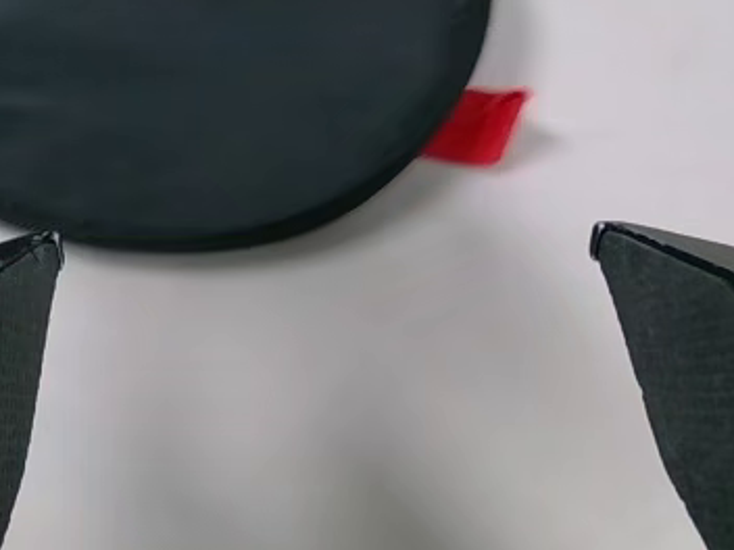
Not the pixel distance, the real one: how far is the surface at column 416, row 238 from the surface at column 82, row 132? Reply in plain English.
Answer:
~8 cm
Give me the depth of the surface at column 416, row 238. Reply in plain English.
Answer:
19 cm, roughly.
So is the surface at column 230, row 169 further from the camera than 36 cm, would you say? Return a boolean.
Answer:
false
